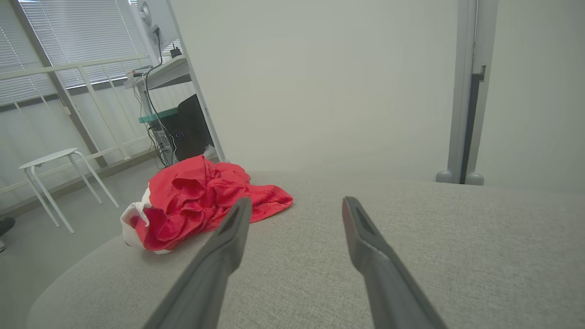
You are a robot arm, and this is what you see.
in the picture how much farther away point (235, 121) is than point (314, 271)
[centimeters] No need to be exact. Leave out the unit. Answer: 77
Distance, point (199, 198) to point (314, 271)? [centimeters] No need to be exact. Leave out the unit. Answer: 21
Check whether the distance from the camera to point (199, 198) is below 26 cm. Answer: No.
How much more depth does point (332, 50) have than point (121, 291)? [centimeters] No need to be exact. Leave out the unit. Answer: 35
What depth does the camera see point (510, 177) at? [centimeters] No need to be exact. Leave out the unit. Answer: 54
Distance of point (66, 178) from the lens? [centimeters] No need to be exact. Leave out the unit. Answer: 225
Can you measure point (510, 177) to point (235, 121)? [centimeters] No need to be exact. Leave out the unit. Answer: 96
